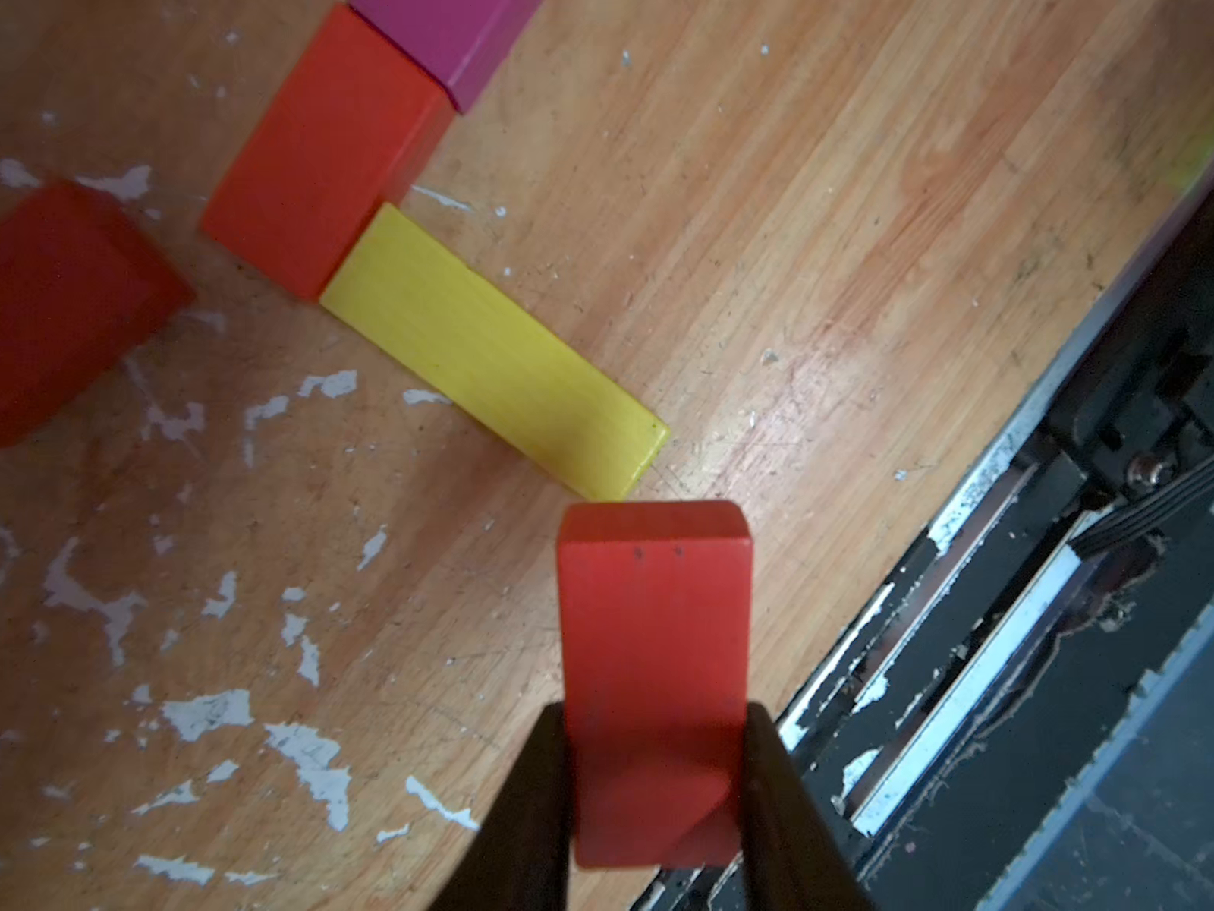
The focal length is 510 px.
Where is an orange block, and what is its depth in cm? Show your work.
Position in the image: (360, 115)
Edge pixels: (259, 269), (401, 52)
Size in pixels = √((401 − 259)² + (269 − 52)²) = 259 px
Actual size ≈ 5.8 cm
Depth = focal length × actual size / size in pixels = 510 × 5.8 / 259 = 11.4 cm
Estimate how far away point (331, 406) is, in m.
0.139
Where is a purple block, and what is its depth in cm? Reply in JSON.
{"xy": [456, 36], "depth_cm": 11.8}
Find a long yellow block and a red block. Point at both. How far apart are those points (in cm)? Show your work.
Long yellow block: at (430, 311), depth ≈ 12.7 cm
Red block: at (653, 561), depth ≈ 7.5 cm
Offset in the image plane ≈ 7.2 cm
Depth offset = 12.7 − 7.5 = 5.2 cm
Straight-line distance = √(offset in the image plane² + depth offset²) = √(7.2² + 5.2²) = 8.9 cm
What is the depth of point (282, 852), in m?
0.155
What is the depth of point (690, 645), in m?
0.079
